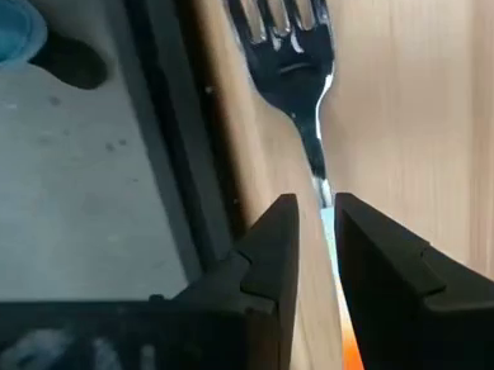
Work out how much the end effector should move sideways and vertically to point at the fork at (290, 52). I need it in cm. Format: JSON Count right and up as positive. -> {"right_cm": -0.7, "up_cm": 3.8}
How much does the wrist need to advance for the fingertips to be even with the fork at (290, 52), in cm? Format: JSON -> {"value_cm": 2.7}
